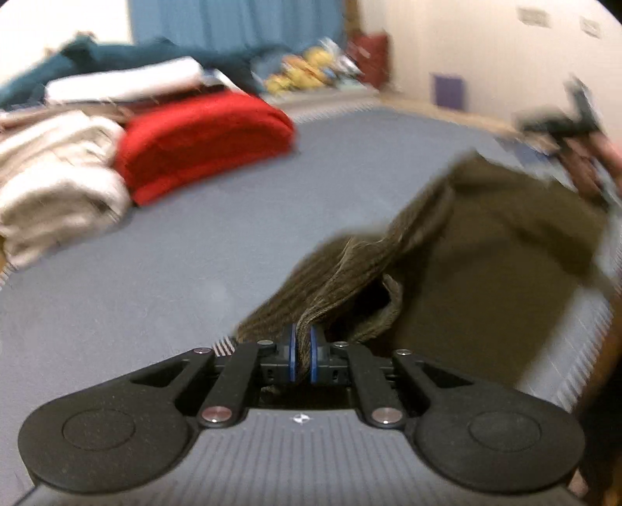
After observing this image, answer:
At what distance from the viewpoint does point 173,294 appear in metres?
0.457

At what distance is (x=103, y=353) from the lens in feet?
1.176

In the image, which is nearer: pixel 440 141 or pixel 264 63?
pixel 440 141

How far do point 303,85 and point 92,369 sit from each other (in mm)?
1723

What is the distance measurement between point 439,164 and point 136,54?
1.073m

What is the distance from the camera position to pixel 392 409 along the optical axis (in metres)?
0.062

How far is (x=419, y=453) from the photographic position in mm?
48

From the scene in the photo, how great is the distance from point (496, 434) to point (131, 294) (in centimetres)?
55.9

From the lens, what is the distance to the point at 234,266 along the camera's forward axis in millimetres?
496

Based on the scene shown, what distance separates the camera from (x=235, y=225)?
61.7 cm

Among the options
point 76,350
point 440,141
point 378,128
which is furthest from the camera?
point 378,128

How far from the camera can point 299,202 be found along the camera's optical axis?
657 millimetres

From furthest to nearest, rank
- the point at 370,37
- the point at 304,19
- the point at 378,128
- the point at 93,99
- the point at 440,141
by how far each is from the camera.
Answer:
1. the point at 304,19
2. the point at 370,37
3. the point at 378,128
4. the point at 440,141
5. the point at 93,99

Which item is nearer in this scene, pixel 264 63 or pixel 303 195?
pixel 303 195

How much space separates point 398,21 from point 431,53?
30.2cm

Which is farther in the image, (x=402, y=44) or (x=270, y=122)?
(x=402, y=44)

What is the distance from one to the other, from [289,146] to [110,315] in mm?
741

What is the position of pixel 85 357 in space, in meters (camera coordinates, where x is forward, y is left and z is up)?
(0.353, 0.349, -0.157)

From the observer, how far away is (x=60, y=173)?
0.593 metres

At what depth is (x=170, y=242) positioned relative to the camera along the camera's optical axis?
0.605 meters

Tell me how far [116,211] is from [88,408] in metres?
0.814

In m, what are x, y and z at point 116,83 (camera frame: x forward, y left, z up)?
(0.654, 0.591, 0.562)

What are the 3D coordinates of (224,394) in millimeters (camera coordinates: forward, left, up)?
(69, 21, -35)
